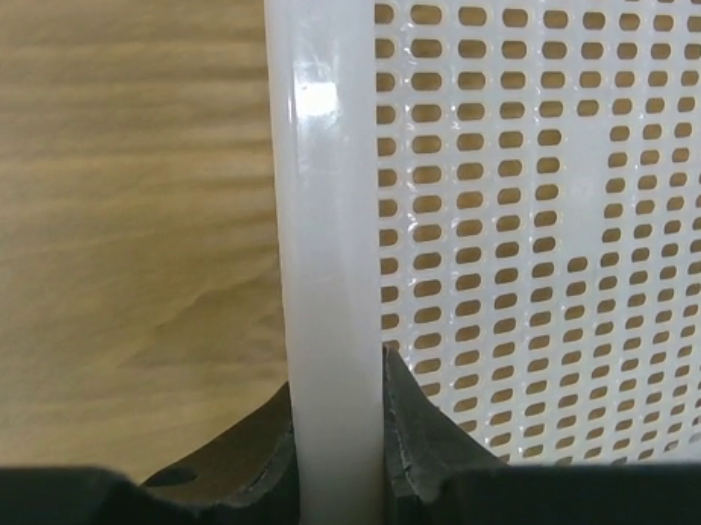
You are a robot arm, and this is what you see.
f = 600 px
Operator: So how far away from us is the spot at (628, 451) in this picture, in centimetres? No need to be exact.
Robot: 26 centimetres
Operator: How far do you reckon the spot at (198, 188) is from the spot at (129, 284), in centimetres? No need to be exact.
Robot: 3 centimetres
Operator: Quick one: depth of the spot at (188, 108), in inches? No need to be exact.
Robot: 7 inches
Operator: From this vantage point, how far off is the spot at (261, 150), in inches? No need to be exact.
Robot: 7 inches
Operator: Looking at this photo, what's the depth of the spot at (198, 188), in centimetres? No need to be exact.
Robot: 18 centimetres
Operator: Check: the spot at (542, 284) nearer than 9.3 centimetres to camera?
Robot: No
